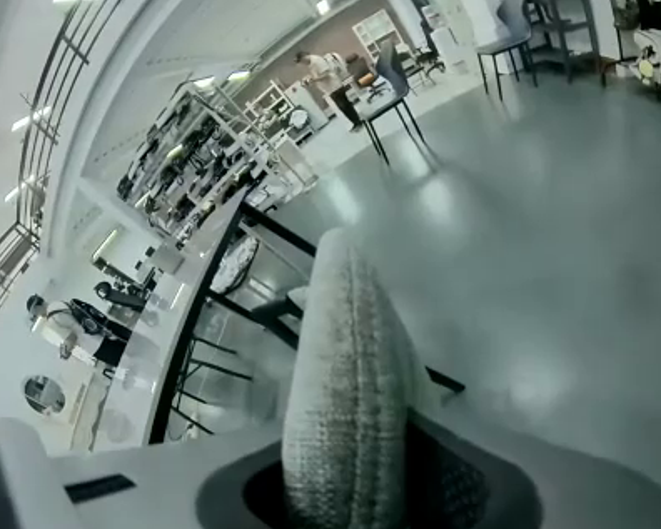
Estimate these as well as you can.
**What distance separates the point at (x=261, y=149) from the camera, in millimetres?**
Approximately 2817mm.

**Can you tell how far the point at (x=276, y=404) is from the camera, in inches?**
I'd estimate 45.1in.

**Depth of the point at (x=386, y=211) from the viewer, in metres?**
About 1.536m from the camera.

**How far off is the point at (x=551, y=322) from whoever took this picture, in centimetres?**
It's about 58.3cm away.

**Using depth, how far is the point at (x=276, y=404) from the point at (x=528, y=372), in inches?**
Straight line: 43.5in.

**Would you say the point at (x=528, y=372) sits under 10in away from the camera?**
no

